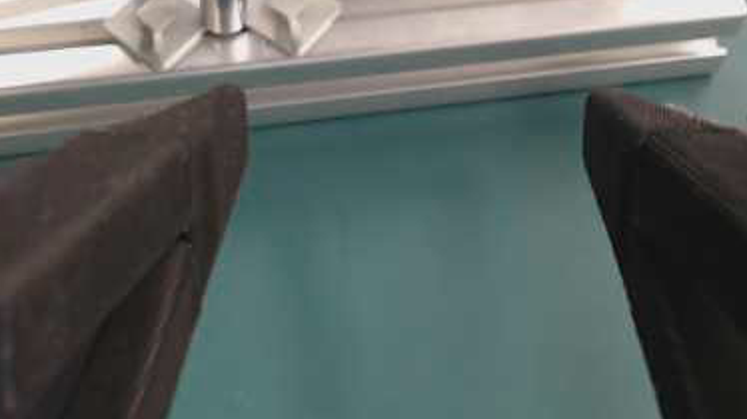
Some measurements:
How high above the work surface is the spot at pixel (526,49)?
~2.1 cm

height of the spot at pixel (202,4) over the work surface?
~3.7 cm

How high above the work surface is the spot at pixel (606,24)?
~2.6 cm

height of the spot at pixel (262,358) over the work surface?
~0.0 cm

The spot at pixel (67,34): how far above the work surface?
~2.8 cm

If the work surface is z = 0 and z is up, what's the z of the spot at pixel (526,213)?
~0.0 cm

